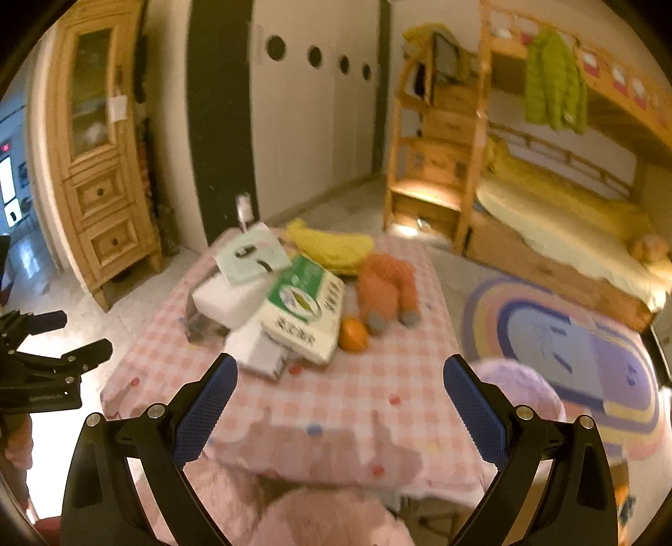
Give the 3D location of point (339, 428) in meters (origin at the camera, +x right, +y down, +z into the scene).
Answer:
(0.001, 0.137, 0.223)

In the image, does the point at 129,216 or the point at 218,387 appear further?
the point at 129,216

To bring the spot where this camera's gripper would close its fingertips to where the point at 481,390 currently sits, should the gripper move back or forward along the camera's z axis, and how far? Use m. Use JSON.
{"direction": "back", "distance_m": 0.052}

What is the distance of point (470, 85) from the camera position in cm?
150.7

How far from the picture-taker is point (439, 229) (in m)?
1.44

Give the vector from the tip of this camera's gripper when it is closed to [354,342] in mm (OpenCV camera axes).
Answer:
(16, 27, 160)

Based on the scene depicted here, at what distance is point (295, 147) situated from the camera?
1438 mm

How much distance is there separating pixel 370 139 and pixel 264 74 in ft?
4.68

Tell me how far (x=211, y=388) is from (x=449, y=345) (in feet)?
1.02

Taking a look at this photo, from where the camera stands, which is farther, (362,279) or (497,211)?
(497,211)

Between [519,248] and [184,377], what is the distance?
1.42 m

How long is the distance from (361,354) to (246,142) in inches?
49.22

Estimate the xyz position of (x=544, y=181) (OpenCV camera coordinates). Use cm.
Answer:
(171.9, -87.4, 153.4)

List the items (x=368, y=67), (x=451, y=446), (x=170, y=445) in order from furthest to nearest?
1. (x=368, y=67)
2. (x=451, y=446)
3. (x=170, y=445)

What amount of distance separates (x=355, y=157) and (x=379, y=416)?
7.421ft

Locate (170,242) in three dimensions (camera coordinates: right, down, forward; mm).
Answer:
(-966, -246, 1247)

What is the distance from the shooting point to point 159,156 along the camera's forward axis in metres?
1.00

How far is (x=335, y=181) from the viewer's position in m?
1.98

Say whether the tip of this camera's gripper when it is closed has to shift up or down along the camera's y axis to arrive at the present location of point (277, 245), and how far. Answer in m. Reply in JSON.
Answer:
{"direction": "up", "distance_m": 0.087}

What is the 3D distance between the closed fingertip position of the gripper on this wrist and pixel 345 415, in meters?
0.14

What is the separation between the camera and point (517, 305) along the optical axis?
998mm

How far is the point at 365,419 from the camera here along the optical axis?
232 millimetres

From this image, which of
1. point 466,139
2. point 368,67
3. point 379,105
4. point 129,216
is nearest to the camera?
point 129,216

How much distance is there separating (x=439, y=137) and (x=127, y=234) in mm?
2075

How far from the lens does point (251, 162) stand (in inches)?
47.29

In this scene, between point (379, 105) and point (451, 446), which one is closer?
point (451, 446)

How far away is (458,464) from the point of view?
0.19 m
